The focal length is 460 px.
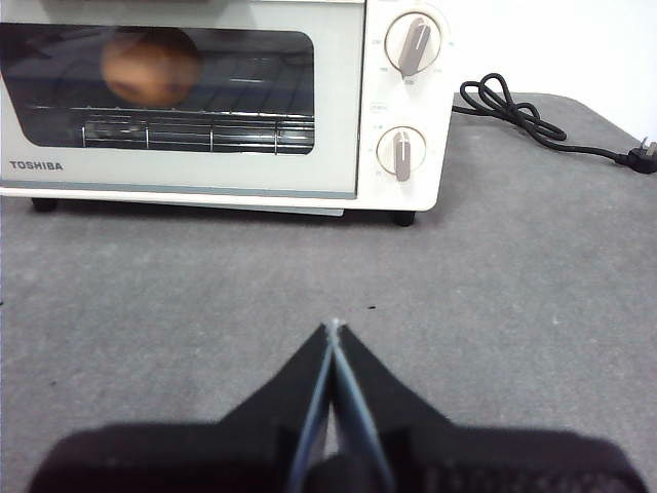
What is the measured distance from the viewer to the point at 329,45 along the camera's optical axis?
1.022ft

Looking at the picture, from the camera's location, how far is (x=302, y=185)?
1.224 feet

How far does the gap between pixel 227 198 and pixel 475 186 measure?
0.844 ft

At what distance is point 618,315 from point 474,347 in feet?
0.377

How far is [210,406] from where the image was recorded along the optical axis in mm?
250

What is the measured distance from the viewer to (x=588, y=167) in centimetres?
53.4

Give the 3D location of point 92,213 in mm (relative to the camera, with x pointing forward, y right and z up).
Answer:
(407, -213, 28)

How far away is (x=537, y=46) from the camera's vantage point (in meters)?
0.729

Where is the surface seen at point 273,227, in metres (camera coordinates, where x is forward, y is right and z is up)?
(0.400, -0.055, 0.015)

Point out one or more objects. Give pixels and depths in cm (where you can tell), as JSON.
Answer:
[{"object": "orange-brown potato", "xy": [151, 66], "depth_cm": 32.6}, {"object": "cream-white TOSHIBA oven", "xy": [340, 113], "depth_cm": 33.8}, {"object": "black power cord", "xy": [534, 121]}]

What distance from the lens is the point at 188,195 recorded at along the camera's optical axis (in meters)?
0.376

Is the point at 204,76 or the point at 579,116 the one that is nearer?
the point at 204,76

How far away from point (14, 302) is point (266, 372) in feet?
0.597

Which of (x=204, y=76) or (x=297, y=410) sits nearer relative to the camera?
(x=297, y=410)

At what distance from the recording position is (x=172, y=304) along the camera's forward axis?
0.315m

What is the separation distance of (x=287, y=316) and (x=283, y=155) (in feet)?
0.420

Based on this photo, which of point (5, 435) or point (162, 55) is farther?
point (162, 55)

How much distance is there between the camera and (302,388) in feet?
0.300
